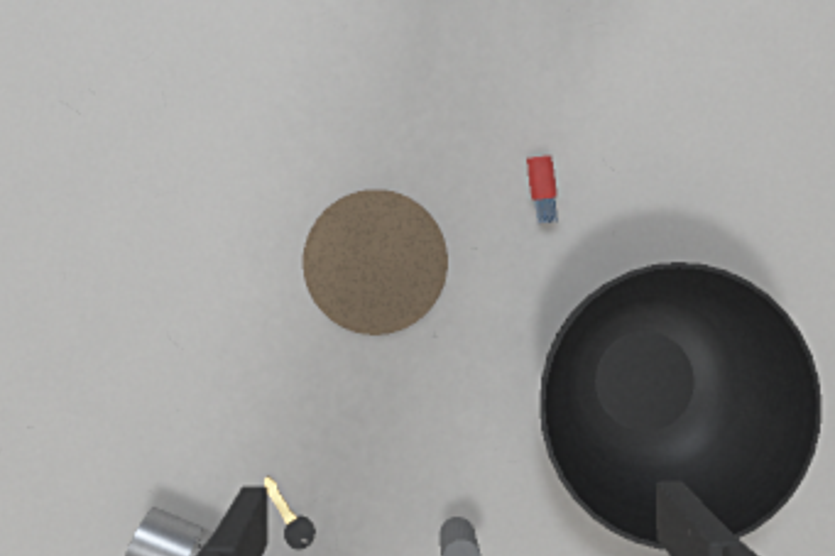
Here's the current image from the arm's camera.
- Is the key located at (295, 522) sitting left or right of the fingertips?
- Left
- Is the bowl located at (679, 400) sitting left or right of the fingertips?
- Right
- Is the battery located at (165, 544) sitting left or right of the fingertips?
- Left
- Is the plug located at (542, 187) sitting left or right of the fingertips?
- Right
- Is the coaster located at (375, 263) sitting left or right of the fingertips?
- Left
